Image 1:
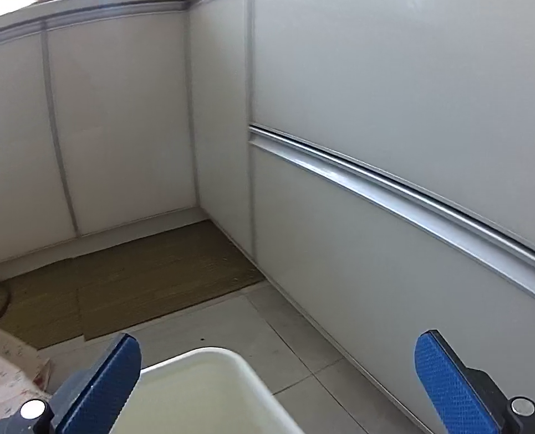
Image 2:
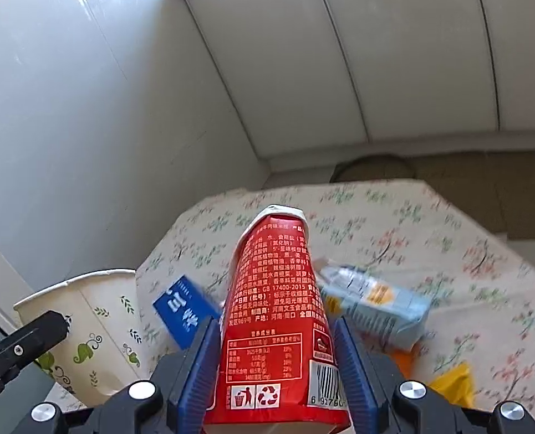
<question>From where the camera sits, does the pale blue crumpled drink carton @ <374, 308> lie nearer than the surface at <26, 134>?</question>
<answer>yes</answer>
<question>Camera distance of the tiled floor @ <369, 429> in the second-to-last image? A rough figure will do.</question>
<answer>around 48 cm</answer>
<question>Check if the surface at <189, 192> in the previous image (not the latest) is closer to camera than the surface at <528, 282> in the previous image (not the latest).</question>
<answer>no</answer>
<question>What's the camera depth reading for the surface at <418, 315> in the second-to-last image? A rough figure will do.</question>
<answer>around 37 cm</answer>
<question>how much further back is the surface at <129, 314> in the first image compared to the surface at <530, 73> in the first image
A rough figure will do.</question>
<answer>around 55 cm</answer>
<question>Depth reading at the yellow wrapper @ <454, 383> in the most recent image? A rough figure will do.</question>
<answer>around 20 cm</answer>
